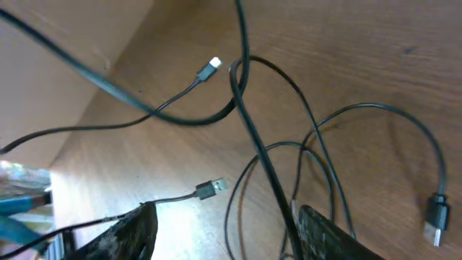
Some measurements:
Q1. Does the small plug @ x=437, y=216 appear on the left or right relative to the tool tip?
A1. Right.

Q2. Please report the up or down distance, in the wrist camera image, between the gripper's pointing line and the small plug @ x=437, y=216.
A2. Down by 0.057 m.

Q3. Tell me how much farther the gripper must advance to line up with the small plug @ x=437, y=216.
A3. About 0.057 m.

